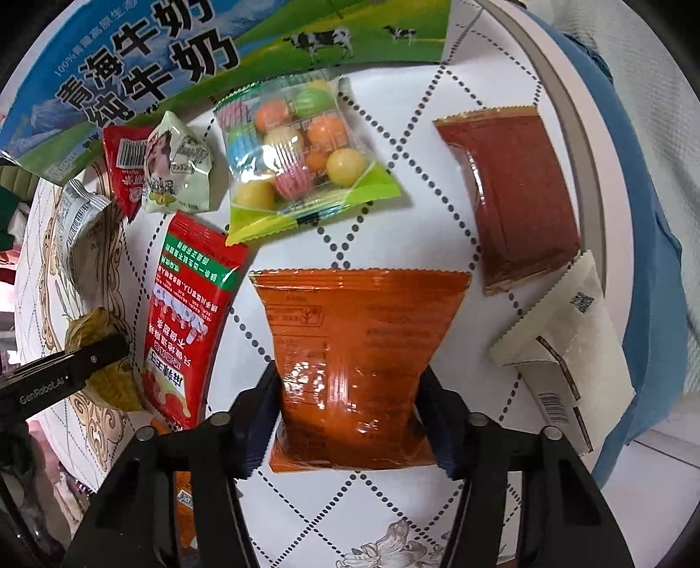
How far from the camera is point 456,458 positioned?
0.206 ft

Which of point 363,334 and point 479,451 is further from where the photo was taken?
point 363,334

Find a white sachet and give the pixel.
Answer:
(564, 323)

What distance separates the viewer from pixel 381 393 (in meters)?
0.084

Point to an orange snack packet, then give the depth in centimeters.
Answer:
(358,350), 8.3 centimeters

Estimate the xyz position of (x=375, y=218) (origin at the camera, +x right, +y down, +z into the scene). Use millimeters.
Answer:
(15, -44, 153)

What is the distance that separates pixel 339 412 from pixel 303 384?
15mm

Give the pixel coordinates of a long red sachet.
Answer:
(188, 315)

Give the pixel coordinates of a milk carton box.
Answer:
(131, 66)

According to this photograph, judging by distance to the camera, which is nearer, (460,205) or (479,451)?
(479,451)

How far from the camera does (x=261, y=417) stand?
8.0cm

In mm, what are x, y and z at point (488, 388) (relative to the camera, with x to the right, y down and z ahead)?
(86, 58, 145)

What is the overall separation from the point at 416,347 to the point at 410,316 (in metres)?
0.011

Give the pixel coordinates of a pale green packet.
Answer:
(175, 171)

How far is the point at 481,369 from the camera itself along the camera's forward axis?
147 millimetres

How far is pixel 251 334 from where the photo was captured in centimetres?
17.4

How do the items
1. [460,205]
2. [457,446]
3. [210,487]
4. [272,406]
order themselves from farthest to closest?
[460,205] > [272,406] > [457,446] > [210,487]

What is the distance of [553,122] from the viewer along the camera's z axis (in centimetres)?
12.5

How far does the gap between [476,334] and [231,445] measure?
5.48 inches

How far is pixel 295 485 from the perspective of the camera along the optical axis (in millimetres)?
169

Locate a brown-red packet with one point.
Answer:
(511,192)

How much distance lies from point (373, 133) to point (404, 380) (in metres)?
0.145

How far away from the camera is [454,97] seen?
14.0 cm
